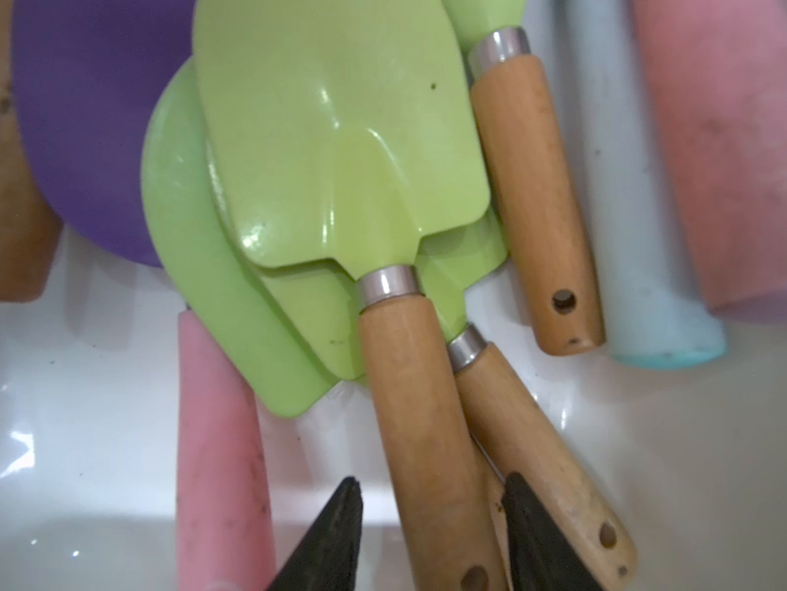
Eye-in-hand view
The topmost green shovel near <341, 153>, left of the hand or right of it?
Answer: From what I can see, left.
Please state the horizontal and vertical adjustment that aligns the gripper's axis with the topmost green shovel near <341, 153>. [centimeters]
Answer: It's 2.4 centimeters to the left and 8.1 centimeters up.
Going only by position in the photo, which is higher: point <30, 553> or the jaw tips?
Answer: The jaw tips are higher in the photo.
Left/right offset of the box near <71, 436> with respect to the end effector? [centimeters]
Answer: That's 12.2 centimeters to the left.
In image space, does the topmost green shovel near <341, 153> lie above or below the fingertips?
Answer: In the frame, the topmost green shovel near <341, 153> is above the fingertips.
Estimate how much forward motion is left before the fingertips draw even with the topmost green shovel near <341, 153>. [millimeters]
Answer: Approximately 33 millimeters.
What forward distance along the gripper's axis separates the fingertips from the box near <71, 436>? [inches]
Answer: That'd be 0.7 inches.
